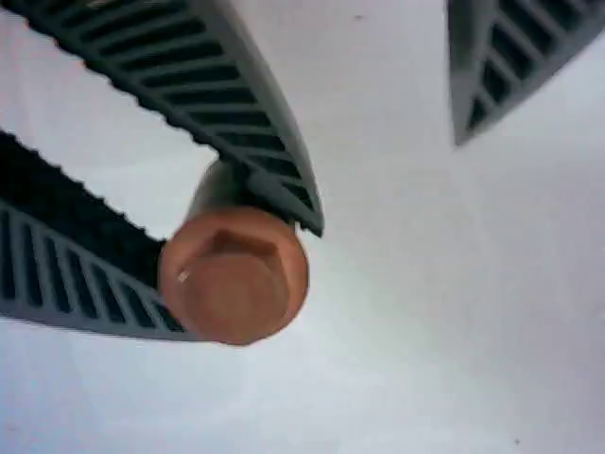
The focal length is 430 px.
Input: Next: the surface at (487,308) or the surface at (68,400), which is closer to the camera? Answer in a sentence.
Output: Of the surface at (68,400) and the surface at (487,308), the one nearer the lens is the surface at (68,400).
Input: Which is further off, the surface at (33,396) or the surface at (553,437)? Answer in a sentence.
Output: Measured from the camera, the farther of the surface at (33,396) and the surface at (553,437) is the surface at (553,437).
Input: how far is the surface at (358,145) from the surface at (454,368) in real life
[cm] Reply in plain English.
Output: Straight-line distance, the surface at (454,368) to the surface at (358,145): 13.3 centimetres.
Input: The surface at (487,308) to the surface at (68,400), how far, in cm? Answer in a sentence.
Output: The distance separating the surface at (487,308) and the surface at (68,400) is roughly 22.2 centimetres.
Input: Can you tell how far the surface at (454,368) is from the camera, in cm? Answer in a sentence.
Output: From the lens, the surface at (454,368) is about 23.5 centimetres away.
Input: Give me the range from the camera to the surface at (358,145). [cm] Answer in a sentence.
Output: Along the camera's viewing axis, the surface at (358,145) is 23.2 centimetres out.
